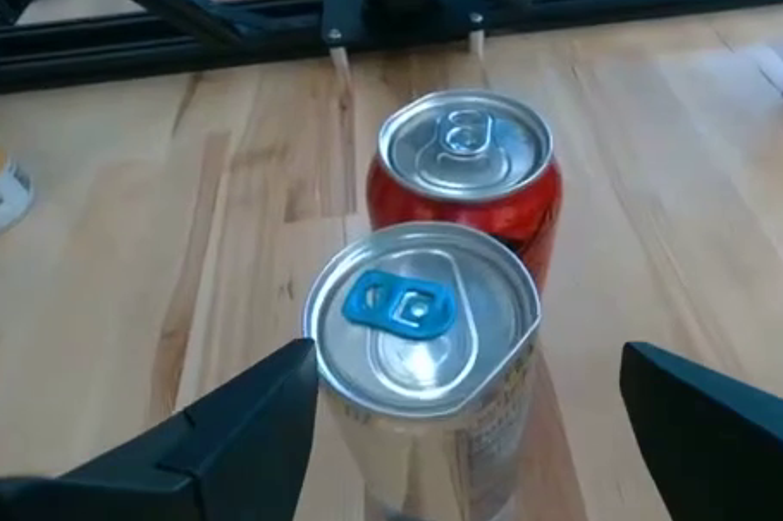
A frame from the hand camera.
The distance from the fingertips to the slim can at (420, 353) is 0.019 metres.
